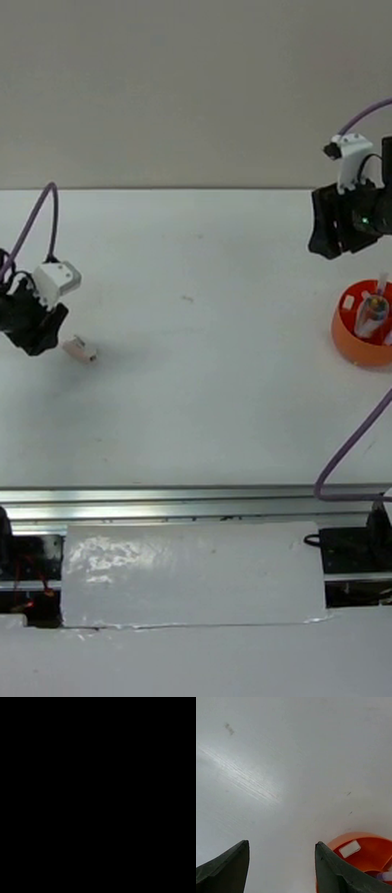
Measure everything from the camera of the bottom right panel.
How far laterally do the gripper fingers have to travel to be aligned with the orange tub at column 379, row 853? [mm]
Estimate: 145 mm to the right.
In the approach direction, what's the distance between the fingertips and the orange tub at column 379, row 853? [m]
0.089 m more.
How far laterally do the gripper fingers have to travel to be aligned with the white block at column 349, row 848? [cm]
For the white block at column 349, row 848: 9.4 cm to the right.
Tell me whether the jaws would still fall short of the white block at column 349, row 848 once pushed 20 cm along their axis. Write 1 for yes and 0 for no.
0
